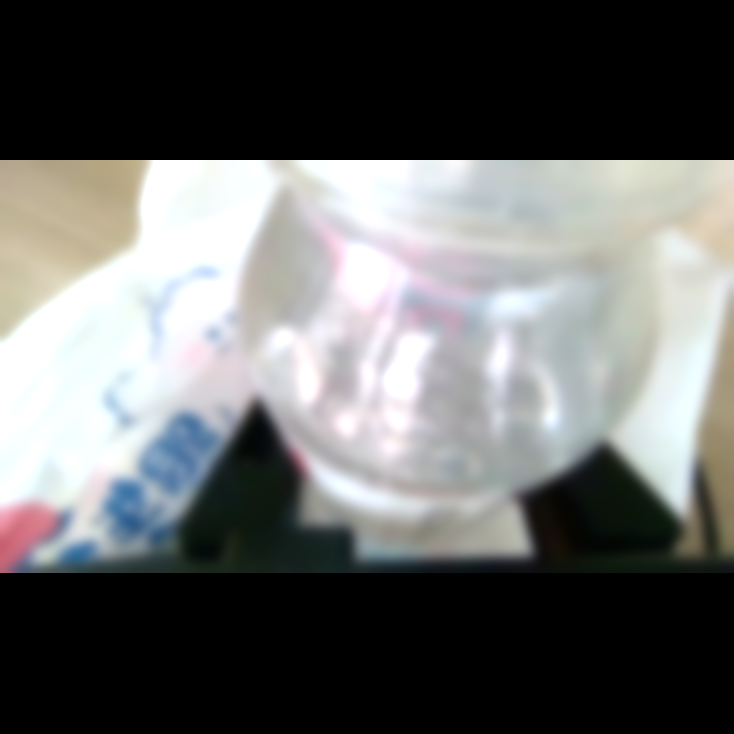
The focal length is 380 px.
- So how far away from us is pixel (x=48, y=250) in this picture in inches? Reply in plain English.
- 9.1 in from the camera.
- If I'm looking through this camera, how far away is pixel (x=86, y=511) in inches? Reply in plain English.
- Estimated at 5.4 in.
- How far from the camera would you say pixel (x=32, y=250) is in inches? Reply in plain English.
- About 9.0 in from the camera.
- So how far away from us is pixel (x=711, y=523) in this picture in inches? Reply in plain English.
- Somewhere near 7.4 in.
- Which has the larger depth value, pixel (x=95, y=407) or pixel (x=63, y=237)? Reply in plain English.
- Probably pixel (x=63, y=237).
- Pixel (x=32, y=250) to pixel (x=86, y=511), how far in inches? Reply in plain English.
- About 7.4 in, straight-line.
